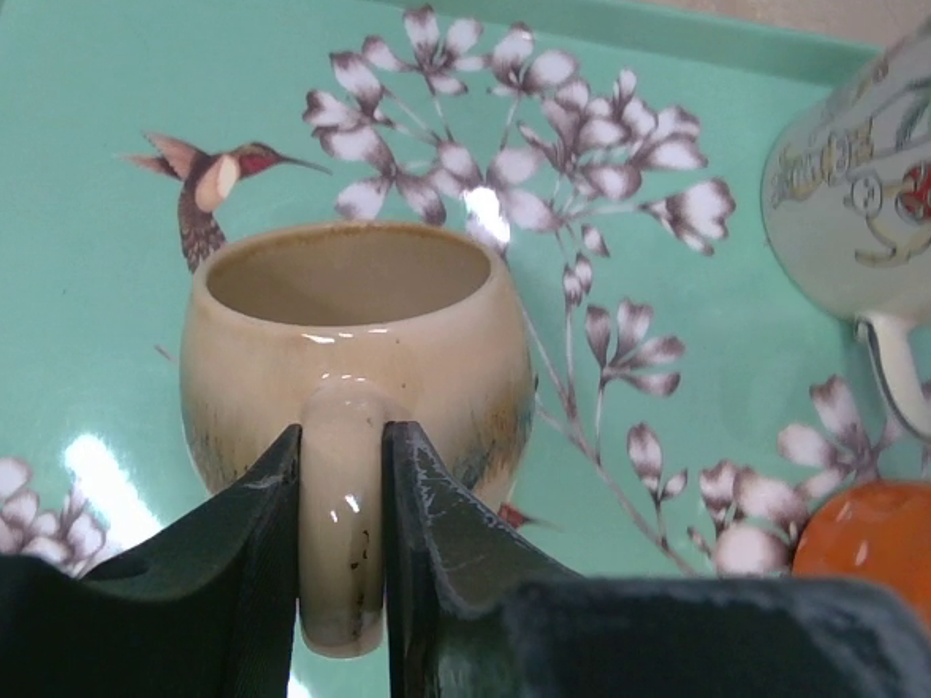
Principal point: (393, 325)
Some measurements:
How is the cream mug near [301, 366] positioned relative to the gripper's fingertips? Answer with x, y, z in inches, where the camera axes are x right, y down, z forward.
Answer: (-0.5, -0.6, -0.1)
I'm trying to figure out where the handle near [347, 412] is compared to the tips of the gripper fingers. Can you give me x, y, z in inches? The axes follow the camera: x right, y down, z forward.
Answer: (0.0, -0.3, -0.7)
